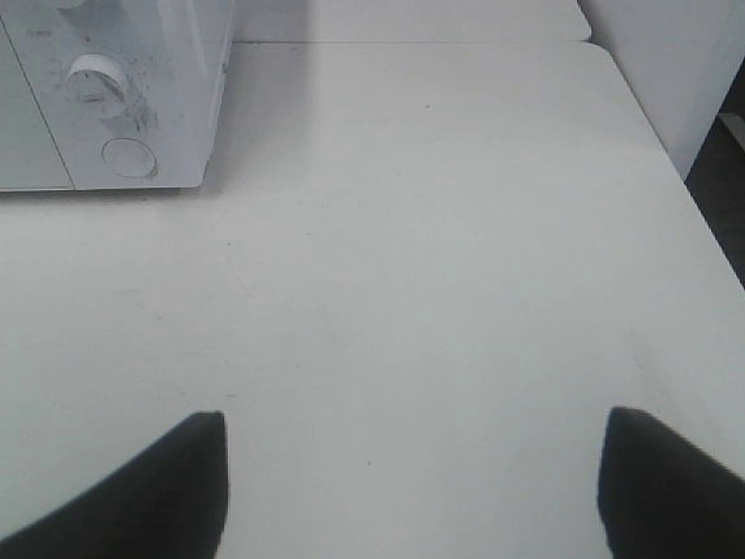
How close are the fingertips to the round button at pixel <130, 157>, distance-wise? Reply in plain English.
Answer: The round button at pixel <130, 157> is located 42.7 cm from the end effector's fingertips.
